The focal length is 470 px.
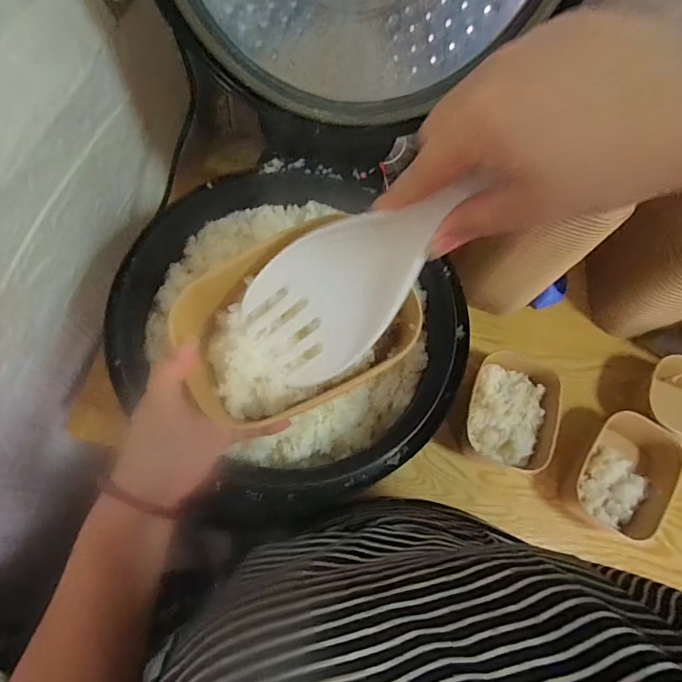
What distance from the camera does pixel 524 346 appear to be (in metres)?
0.796

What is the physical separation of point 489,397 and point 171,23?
0.603 meters

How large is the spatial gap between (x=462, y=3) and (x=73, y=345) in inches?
24.90

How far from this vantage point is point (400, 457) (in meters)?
0.450

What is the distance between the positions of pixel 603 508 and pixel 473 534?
345mm

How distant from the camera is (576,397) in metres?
0.784

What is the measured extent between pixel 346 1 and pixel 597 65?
12.81 inches

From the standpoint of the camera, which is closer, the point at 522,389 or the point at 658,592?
the point at 658,592

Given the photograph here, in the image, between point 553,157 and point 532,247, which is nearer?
point 553,157

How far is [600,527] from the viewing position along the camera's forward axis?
69.1 cm

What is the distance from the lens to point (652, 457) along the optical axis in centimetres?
72.6

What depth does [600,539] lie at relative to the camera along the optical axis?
687mm

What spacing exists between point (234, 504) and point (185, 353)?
179mm

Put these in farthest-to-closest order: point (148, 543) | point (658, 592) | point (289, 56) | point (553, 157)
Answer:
point (289, 56) > point (148, 543) > point (658, 592) > point (553, 157)

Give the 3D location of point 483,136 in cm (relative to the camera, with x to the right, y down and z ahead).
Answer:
(5.8, -8.4, 20.3)

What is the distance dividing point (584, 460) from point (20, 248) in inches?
31.39

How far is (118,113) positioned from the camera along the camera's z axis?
586mm

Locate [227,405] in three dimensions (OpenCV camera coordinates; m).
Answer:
(-0.083, 0.047, 0.331)

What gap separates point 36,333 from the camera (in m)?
0.584

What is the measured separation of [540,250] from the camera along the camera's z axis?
71.0 cm

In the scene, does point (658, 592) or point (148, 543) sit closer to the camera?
point (658, 592)

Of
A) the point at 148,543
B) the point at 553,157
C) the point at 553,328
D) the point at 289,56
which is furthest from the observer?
the point at 553,328

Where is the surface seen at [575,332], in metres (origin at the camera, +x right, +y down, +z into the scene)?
(0.378, -0.012, 0.801)
